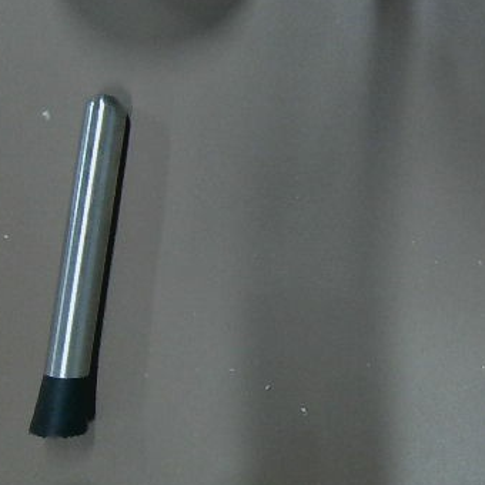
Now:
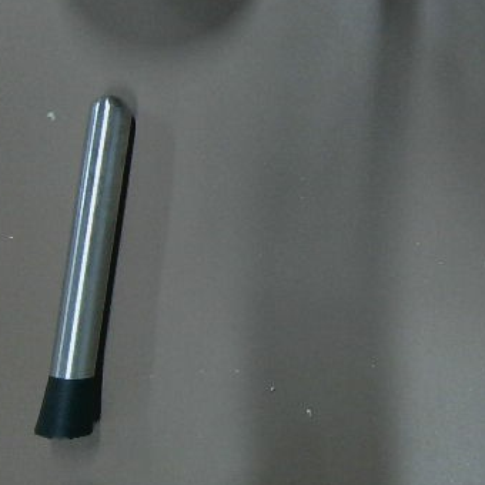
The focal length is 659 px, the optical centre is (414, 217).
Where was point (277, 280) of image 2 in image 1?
[272, 279]
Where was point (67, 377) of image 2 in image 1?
[62, 376]
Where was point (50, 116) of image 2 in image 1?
[45, 115]
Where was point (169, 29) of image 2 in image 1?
[163, 28]
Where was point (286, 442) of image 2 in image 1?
[281, 441]
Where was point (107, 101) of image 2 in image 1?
[102, 100]
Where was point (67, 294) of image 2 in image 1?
[62, 293]
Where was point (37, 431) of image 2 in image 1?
[32, 430]
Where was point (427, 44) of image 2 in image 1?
[422, 43]
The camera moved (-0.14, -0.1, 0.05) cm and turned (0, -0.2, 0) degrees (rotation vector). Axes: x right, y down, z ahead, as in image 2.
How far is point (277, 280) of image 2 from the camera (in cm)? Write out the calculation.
Same point in image 1: (272, 279)
Lens distortion: small
Without the rotation = (272, 279) rotated by (0, 0.2, 0) degrees = (274, 279)
Parallax in x = 274 - 277 = -3 px, too small to triangulate
Depth by eye ≈ 40.9 cm
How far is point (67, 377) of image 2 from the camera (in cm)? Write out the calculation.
Same point in image 1: (62, 376)
Lens distortion: small
Without the rotation = (62, 376) rotated by (0, 0.2, 0) degrees = (65, 376)
Parallax in x = 65 - 67 = -2 px, too small to triangulate
Depth by eye ≈ 39.2 cm
